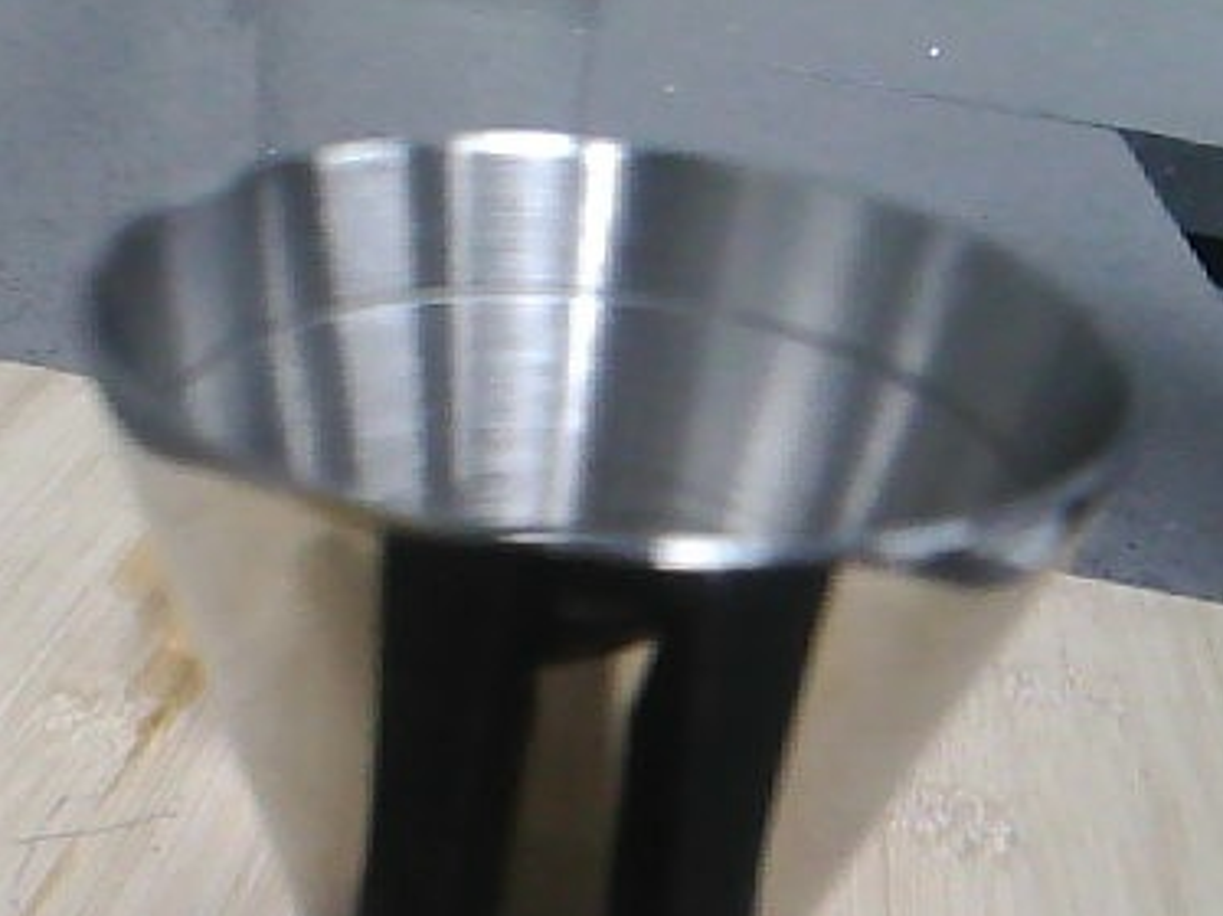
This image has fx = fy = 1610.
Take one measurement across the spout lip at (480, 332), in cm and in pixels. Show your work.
Actual size ≈ 4.9 cm
Edge pixels: (93, 279), (1136, 424)
Size in pixels = sqrt((1136 - 93)^2 + (424 - 279)^2) = 1053 px
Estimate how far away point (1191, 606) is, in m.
0.302
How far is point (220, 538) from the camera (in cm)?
6.0
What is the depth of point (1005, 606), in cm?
6.6
